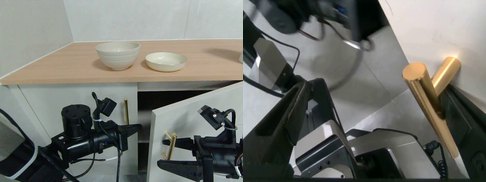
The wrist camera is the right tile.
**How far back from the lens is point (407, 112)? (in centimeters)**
Its depth is about 84.0 cm.

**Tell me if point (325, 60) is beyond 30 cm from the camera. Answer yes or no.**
yes

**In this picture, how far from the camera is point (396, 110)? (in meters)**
Estimated at 0.880 m.

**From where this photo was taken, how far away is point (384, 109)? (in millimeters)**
About 933 mm from the camera.

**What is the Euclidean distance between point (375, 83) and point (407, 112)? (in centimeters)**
Looks like 21.8 cm.

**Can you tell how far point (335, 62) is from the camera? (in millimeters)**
Point (335, 62) sits about 671 mm away.

